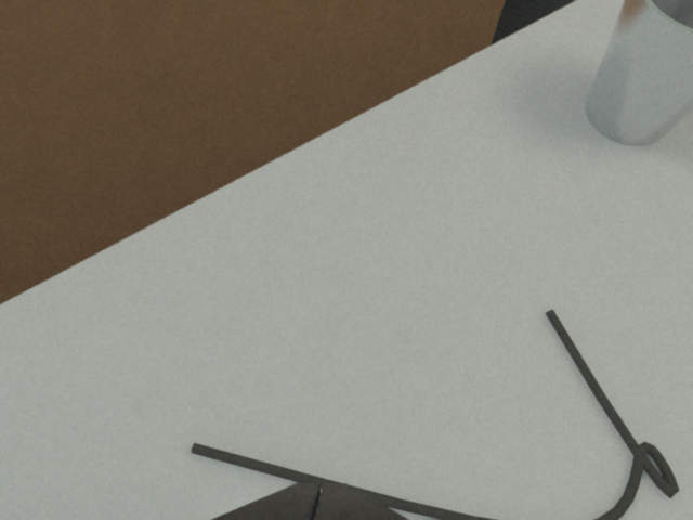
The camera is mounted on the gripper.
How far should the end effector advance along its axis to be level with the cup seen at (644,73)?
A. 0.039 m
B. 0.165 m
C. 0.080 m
B.
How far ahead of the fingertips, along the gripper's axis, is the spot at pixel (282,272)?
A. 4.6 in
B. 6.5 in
B.
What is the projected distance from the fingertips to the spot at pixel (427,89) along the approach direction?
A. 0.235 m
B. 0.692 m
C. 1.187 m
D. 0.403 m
A.
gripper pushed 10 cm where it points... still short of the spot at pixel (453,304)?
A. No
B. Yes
B.
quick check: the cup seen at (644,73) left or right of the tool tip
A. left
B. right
B.
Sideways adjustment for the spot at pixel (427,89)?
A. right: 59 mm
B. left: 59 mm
A.
